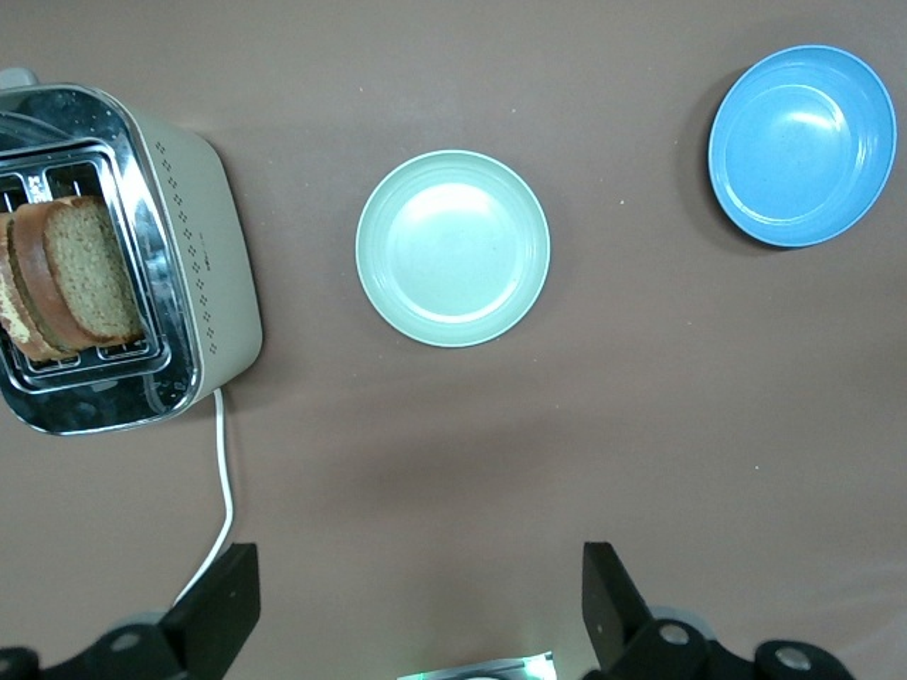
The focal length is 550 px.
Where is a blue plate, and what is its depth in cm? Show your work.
Position in the image: (804, 131)
Opposite edges: (802, 46), (802, 245)
Apparent span = 245 − 46 = 199 px
Real span ≈ 19.9 cm
Distance = focal length × real span / apparent span = 550 × 19.9 / 199 = 55.0 cm
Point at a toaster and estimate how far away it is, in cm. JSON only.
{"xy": [71, 142], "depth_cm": 37.8}
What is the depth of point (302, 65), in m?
0.54
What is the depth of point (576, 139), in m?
0.57
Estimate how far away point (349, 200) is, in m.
0.57
